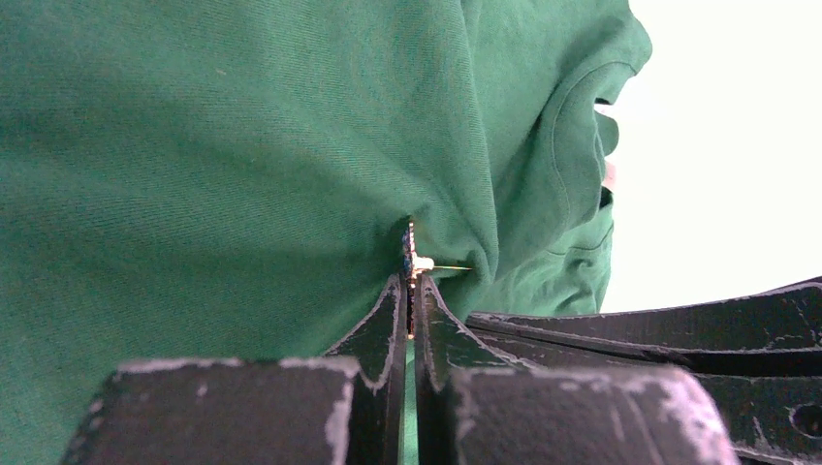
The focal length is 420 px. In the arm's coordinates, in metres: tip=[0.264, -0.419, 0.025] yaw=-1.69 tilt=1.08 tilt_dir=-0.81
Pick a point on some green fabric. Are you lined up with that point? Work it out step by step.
Green fabric: at (232, 133)
Going straight down, the gripper lands at: (386, 280)
Offset right in the image ≈ -0.057 m
Offset up in the image ≈ 0.051 m
Image right, in the arm's axes = (cos(yaw), sin(yaw)) = (cos(-1.69), sin(-1.69)) = (-0.119, -0.993)
Image up, in the arm's axes = (-sin(yaw), cos(yaw)) = (0.993, -0.119)
Move = offset right × image right + offset up × image up = -0.057 × (-0.119, -0.993) + 0.051 × (0.993, -0.119) = (0.057, 0.051) m
Goal = tip + move = (0.264, -0.419) + (0.057, 0.051) = (0.321, -0.368) m
Distance to move = √(0.057² + 0.051²) = 0.076 m
Lined up (within 0.02 m)? 0.076 ≥ 0.02, so no
